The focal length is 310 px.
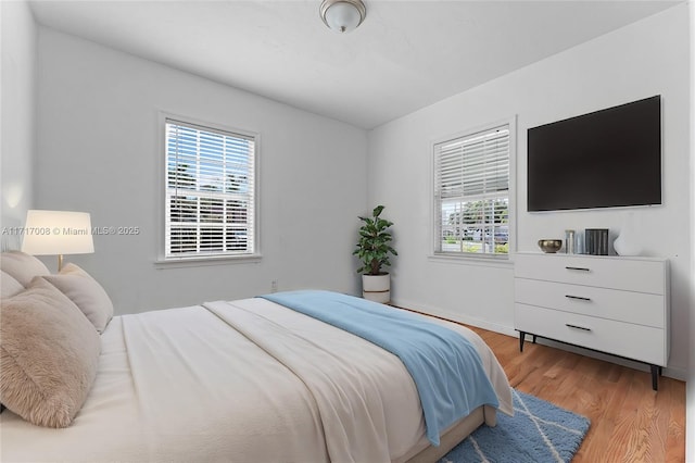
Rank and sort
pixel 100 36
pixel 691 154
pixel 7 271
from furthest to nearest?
pixel 100 36 > pixel 691 154 > pixel 7 271

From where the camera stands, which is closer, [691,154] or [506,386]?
[506,386]

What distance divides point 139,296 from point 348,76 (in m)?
3.08

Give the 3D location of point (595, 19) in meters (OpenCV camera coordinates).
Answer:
(1.96, -1.68, 2.44)

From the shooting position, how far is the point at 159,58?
3016 millimetres

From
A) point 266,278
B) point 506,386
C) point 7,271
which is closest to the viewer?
point 7,271

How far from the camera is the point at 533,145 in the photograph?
305cm

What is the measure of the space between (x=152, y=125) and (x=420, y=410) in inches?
134

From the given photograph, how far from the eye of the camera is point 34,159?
8.18ft

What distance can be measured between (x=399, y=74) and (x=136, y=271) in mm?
3312

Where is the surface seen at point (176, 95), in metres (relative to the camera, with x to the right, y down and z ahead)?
(-1.79, -1.42, 3.22)

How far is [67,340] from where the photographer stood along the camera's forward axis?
0.94 metres

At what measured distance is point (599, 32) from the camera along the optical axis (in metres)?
2.59

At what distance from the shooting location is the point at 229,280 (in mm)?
3541

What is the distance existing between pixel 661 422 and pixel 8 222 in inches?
151

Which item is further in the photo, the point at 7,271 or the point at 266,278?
the point at 266,278

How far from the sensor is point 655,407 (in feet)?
6.17

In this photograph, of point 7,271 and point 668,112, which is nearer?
point 7,271

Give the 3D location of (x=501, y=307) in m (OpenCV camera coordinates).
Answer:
(1.65, 0.81, 3.31)

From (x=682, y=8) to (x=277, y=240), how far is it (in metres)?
4.12

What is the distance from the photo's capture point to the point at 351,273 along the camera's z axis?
4715mm

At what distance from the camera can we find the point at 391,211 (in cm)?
460

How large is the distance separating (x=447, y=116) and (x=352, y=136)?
1498mm
